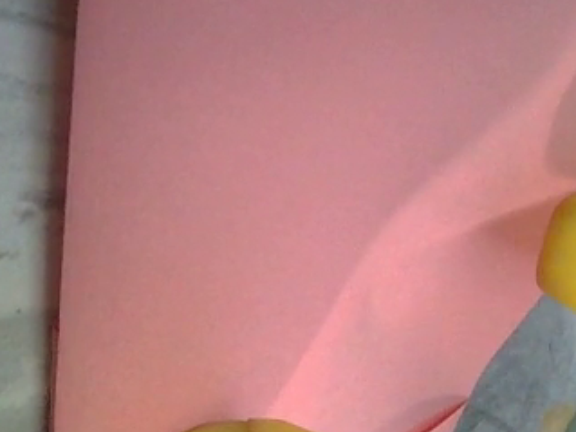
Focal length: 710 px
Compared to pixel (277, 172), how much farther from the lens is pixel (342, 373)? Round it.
3 centimetres.
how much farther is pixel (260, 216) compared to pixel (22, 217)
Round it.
3 centimetres.
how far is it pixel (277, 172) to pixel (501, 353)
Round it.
15 centimetres.
